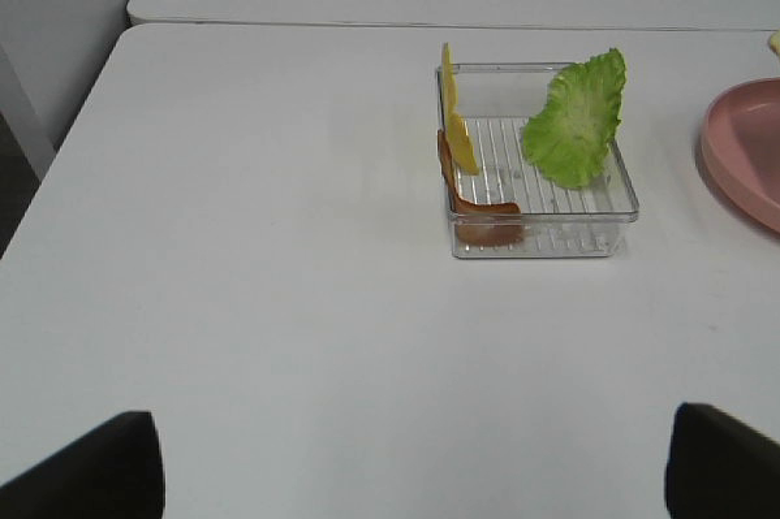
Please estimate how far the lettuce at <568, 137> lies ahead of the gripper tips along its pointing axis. Roughly 417 mm.
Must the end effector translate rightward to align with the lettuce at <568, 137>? Yes.
